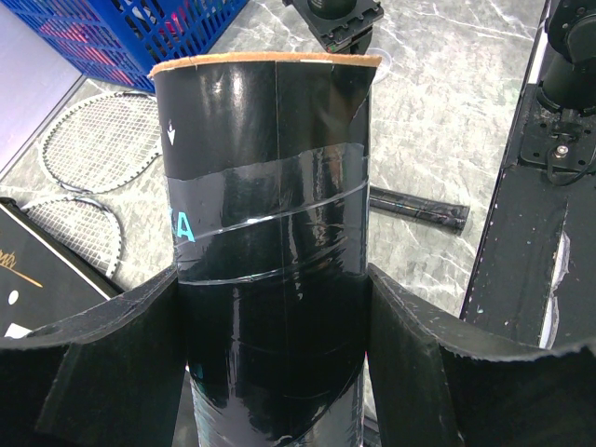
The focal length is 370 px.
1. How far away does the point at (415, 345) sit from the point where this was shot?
Around 3.2in.
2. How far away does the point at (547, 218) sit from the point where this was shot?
Around 13.8in.
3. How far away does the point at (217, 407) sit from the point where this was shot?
Around 4.4in.
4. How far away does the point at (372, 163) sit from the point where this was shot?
Around 17.0in.
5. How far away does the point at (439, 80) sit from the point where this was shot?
Around 18.3in.
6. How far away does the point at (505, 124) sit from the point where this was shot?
Around 16.2in.
